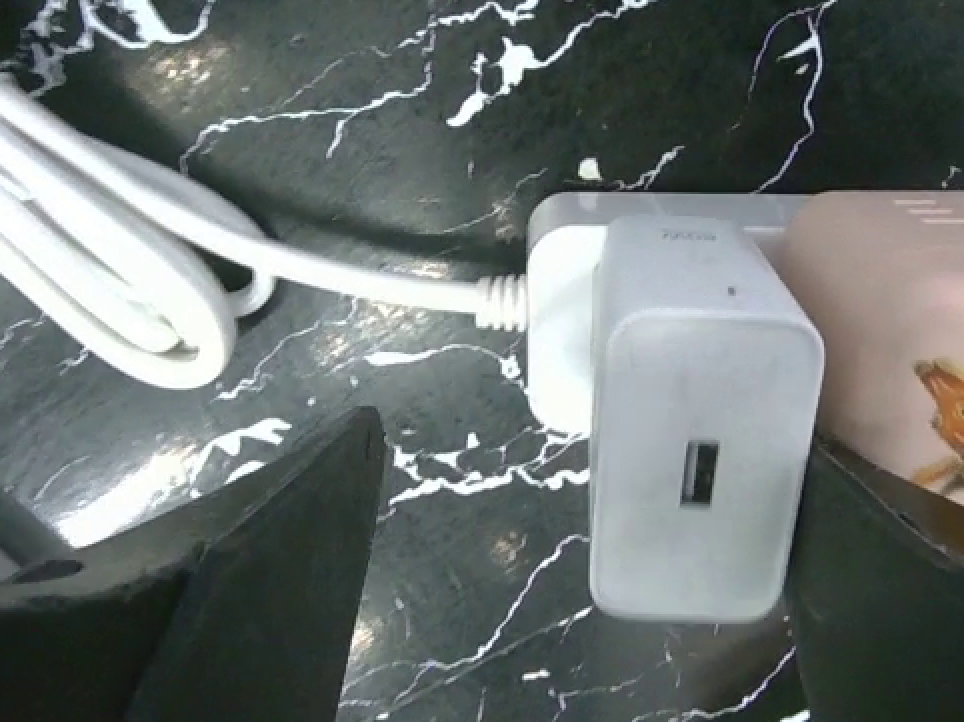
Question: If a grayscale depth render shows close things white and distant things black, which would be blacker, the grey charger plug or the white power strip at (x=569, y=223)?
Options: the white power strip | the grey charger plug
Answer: the white power strip

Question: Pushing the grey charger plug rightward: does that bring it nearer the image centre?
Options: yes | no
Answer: no

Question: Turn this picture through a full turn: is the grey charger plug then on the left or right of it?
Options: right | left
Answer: right

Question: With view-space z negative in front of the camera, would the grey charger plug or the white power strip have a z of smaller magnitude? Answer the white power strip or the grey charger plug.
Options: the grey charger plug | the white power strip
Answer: the grey charger plug

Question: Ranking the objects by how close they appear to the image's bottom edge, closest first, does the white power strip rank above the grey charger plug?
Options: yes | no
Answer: no

